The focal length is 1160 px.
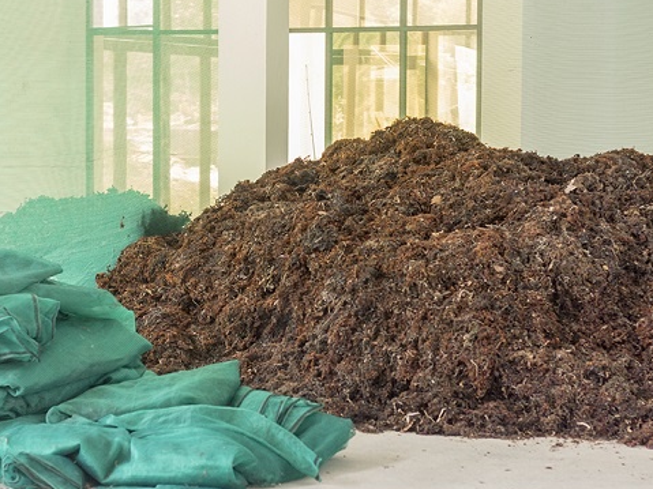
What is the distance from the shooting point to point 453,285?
151 inches

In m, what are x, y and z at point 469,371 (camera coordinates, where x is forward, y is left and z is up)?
(3.53, -0.43, -0.38)

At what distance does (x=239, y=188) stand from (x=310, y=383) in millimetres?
1767

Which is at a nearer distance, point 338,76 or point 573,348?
point 573,348

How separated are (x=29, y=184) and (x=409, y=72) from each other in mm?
6527

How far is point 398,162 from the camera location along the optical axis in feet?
15.9

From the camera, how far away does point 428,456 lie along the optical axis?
3.15 m

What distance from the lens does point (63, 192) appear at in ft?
15.6

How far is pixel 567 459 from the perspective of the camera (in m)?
3.12

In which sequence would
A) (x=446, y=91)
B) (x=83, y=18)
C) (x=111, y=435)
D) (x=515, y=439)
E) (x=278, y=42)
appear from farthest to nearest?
(x=446, y=91), (x=278, y=42), (x=83, y=18), (x=515, y=439), (x=111, y=435)

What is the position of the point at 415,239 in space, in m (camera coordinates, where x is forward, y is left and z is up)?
(4.08, -0.31, 0.02)

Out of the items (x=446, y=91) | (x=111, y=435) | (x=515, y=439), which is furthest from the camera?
(x=446, y=91)

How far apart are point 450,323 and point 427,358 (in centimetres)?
15

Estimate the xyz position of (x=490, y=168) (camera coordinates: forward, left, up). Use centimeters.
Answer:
(452, -64, 30)

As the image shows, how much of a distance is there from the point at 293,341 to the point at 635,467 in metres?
1.35

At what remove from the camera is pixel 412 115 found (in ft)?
34.6

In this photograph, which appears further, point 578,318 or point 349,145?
point 349,145

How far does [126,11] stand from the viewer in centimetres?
526

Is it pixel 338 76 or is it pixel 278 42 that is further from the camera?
pixel 338 76

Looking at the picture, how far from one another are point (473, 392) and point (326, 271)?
814 millimetres

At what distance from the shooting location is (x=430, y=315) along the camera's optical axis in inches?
147

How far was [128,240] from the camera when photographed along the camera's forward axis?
5305 mm

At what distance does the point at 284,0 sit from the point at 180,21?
2.21ft
